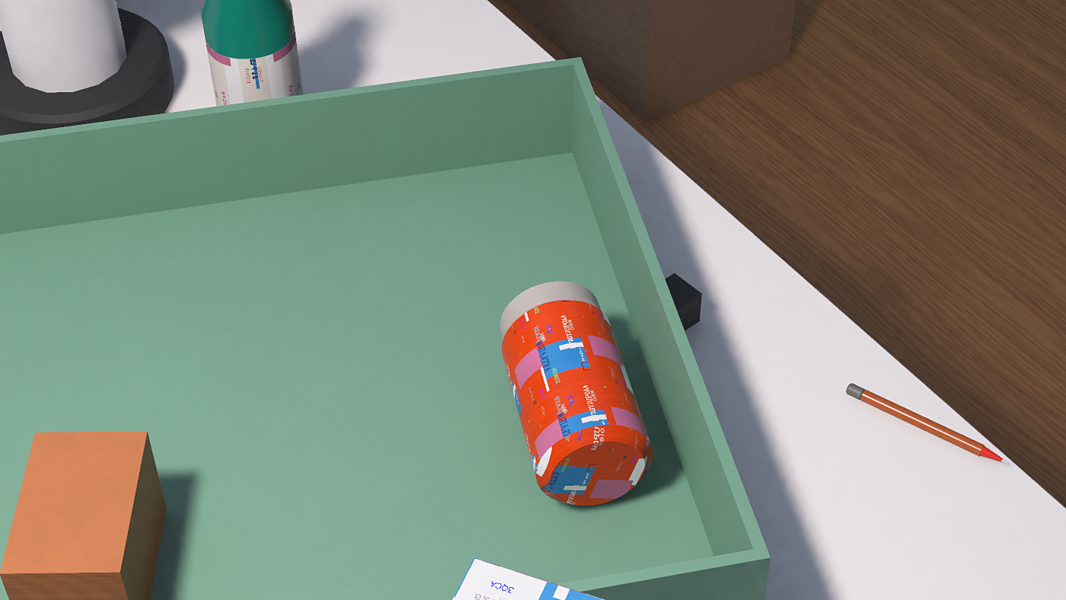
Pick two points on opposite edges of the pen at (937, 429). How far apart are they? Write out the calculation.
True size ≈ 9.8 cm
Opposite edges: (847, 387), (1008, 463)
Apparent size = √((1008 − 847)² + (463 − 387)²) = 178 px
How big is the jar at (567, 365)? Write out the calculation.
True size ≈ 12.8 cm
Opposite edges: (545, 283), (604, 501)
Apparent size = √((604 − 545)² + (501 − 283)²) = 226 px
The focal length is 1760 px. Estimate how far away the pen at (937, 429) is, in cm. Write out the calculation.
Depth = focal length × true size / apparent size = 1760 × 9.8 / 178 = 96.9 cm
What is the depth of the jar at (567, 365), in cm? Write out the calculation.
Depth = focal length × true size / apparent size = 1760 × 12.8 / 226 = 99.7 cm
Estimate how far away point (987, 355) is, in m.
1.888
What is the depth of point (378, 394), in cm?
100.9
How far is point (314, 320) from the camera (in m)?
1.052
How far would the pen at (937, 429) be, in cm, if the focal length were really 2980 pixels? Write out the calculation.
Depth = focal length × true size / apparent size = 2980 × 9.8 / 178 = 164.1 cm
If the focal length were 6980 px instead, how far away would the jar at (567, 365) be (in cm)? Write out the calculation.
Depth = focal length × true size / apparent size = 6980 × 12.8 / 226 = 395.3 cm
